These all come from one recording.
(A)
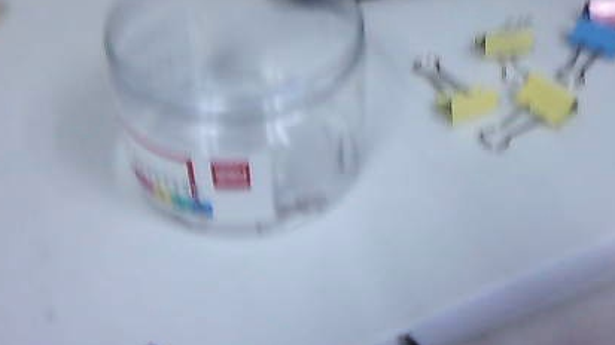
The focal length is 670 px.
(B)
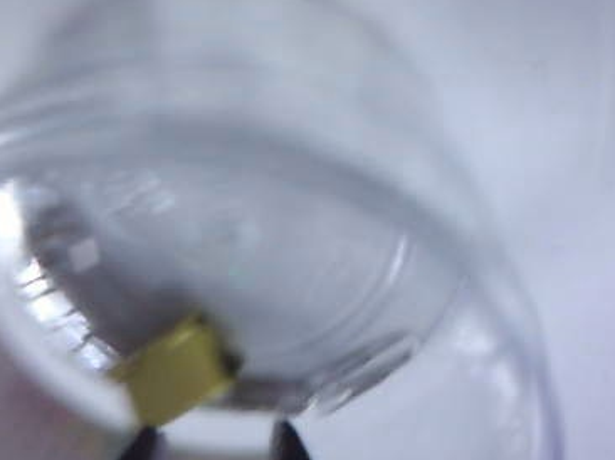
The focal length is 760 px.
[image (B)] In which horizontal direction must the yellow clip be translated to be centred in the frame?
right
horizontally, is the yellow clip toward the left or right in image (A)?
right
